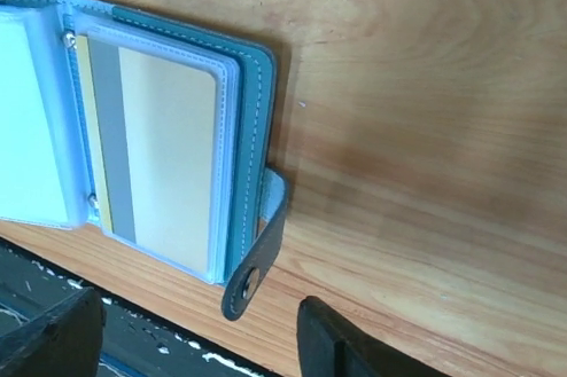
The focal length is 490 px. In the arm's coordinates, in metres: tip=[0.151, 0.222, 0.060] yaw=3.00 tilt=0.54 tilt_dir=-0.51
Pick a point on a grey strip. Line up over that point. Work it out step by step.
Grey strip: pixel (106, 61)
Where the gripper would land: (258, 227)
Error right in the image ≈ -0.054 m
Error up in the image ≈ 0.053 m
Image right, in the arm's axes = (cos(yaw), sin(yaw)) = (cos(3.00), sin(3.00)) = (-0.990, 0.141)
Image up, in the arm's axes = (-sin(yaw), cos(yaw)) = (-0.141, -0.990)
Move = error right × image right + error up × image up = -0.054 × (-0.990, 0.141) + 0.053 × (-0.141, -0.990) = (0.046, -0.060) m
Goal = tip + move = (0.151, 0.222) + (0.046, -0.060) = (0.197, 0.162) m
Length of the move = √(0.046² + (-0.060)²) = 0.076 m
Lined up before moving (within 0.02 m)? 0.076 ≥ 0.02, so no
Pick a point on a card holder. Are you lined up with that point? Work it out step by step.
Card holder: pixel (88, 107)
Where the gripper would land: (258, 227)
Error right in the image ≈ -0.066 m
Error up in the image ≈ 0.035 m
Image right, in the arm's axes = (cos(yaw), sin(yaw)) = (cos(3.00), sin(3.00)) = (-0.990, 0.141)
Image up, in the arm's axes = (-sin(yaw), cos(yaw)) = (-0.141, -0.990)
Move = error right × image right + error up × image up = -0.066 × (-0.990, 0.141) + 0.035 × (-0.141, -0.990) = (0.060, -0.044) m
Goal = tip + move = (0.151, 0.222) + (0.060, -0.044) = (0.211, 0.178) m
Length of the move = √(0.060² + (-0.044)²) = 0.074 m
Lined up (within 0.02 m)? 0.074 ≥ 0.02, so no
